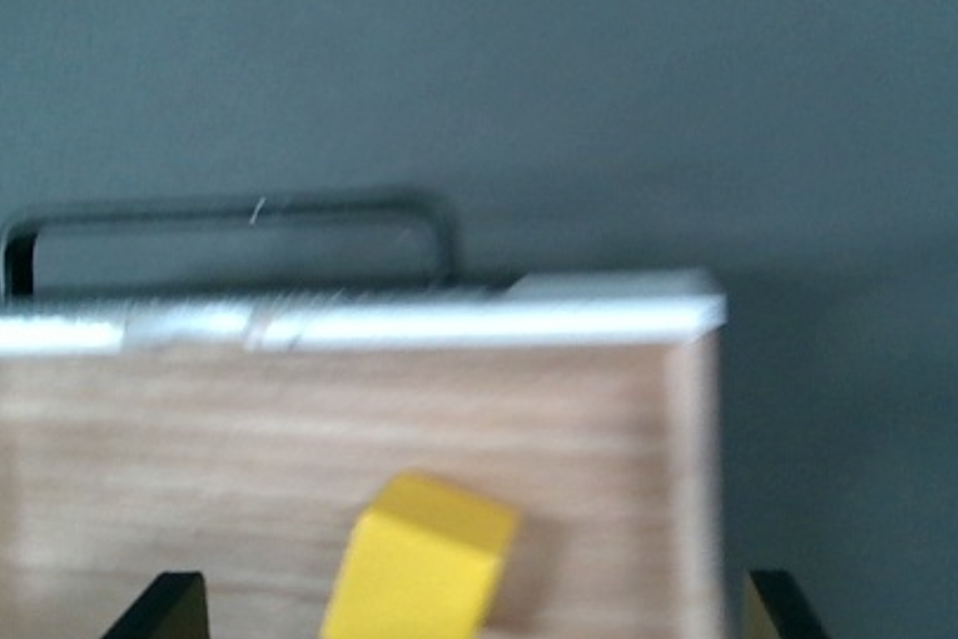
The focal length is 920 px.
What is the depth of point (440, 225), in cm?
43.6
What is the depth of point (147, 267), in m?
0.449
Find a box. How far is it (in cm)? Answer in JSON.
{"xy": [10, 460], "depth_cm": 35.5}
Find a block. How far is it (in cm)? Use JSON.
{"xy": [421, 574], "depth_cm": 30.4}
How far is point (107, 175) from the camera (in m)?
0.446
